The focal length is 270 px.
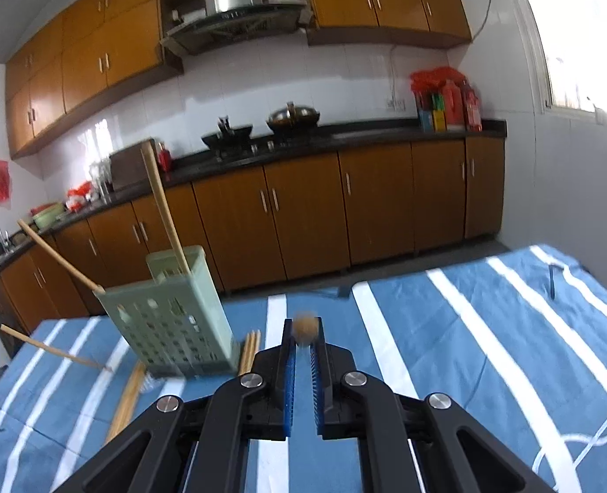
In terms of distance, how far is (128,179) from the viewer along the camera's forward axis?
164.1cm

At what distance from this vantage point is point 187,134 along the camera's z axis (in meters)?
1.647

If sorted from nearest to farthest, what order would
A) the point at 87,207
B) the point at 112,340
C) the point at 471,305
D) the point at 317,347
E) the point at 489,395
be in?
the point at 317,347 → the point at 489,395 → the point at 471,305 → the point at 112,340 → the point at 87,207

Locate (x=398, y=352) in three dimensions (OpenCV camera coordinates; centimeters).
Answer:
(10.8, 12.0, 28.0)

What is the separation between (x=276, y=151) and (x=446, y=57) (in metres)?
1.648

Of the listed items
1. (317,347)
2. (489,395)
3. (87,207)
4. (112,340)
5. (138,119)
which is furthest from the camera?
(138,119)

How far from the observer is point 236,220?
4.495ft

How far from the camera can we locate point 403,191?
1393mm

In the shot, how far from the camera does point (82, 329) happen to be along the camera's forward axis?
1.291ft

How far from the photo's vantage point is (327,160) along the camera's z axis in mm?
1295

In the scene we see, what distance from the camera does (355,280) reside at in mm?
1499

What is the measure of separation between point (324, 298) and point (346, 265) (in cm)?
117.7

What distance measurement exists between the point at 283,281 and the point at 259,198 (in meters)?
0.525

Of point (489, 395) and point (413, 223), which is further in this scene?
point (413, 223)

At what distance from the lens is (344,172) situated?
1.326 m

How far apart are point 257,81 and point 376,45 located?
0.896m

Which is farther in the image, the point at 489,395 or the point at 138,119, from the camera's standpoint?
the point at 138,119

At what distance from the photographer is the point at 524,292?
310 millimetres

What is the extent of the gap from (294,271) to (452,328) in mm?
1267

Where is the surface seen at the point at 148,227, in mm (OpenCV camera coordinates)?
(-847, -113, 1317)

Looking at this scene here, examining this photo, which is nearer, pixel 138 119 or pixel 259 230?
pixel 259 230

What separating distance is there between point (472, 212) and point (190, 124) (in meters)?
1.952

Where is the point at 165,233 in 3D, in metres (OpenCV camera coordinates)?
(-0.748, -0.074, 1.346)
